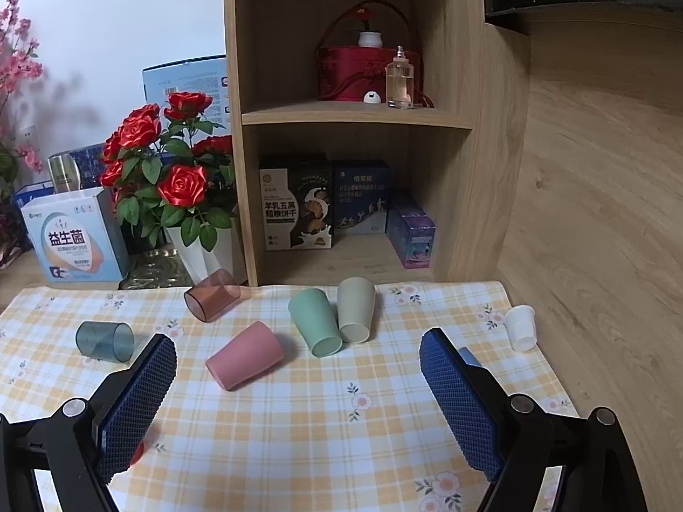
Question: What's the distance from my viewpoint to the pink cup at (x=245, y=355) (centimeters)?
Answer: Around 46 cm.

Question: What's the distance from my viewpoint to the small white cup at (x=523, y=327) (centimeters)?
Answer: Around 48 cm.

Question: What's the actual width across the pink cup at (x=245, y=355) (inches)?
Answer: My estimate is 3 in.

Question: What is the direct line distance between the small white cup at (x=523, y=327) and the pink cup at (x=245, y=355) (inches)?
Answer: Just about 19 in.

